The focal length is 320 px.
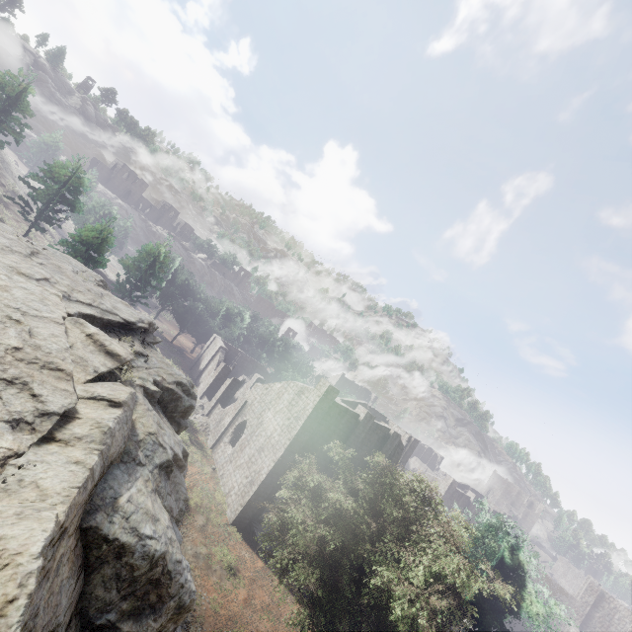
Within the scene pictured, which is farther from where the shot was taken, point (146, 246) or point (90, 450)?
point (146, 246)

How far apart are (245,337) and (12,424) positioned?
243 ft

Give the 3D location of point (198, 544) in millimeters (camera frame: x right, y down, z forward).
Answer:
(-7227, 14118, 19516)

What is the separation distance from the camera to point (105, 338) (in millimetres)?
8336

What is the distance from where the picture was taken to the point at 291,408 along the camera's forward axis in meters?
26.7

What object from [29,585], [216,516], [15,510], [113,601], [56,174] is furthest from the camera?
[56,174]

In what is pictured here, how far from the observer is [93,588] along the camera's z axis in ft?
15.2

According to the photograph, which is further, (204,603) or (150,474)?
(204,603)

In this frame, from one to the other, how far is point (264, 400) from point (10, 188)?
4638 centimetres

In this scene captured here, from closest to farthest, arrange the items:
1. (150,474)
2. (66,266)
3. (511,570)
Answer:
(150,474) < (66,266) < (511,570)

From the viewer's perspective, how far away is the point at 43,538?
9.49 ft

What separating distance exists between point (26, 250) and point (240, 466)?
23.0 metres

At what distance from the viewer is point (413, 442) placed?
38.3 meters

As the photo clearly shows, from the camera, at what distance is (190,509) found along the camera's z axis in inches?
854

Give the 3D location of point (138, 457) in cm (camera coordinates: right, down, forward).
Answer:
(-368, 294, 656)

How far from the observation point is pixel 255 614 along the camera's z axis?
17.8 m

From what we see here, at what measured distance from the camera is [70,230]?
66062 mm

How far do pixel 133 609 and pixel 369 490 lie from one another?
41.3 ft

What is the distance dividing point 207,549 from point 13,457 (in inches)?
800

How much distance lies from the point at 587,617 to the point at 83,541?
6923 cm

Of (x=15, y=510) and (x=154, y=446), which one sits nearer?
(x=15, y=510)

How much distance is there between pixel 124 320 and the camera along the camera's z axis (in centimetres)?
1183

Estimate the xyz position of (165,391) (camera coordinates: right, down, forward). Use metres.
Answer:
(-5.21, 2.61, 10.93)
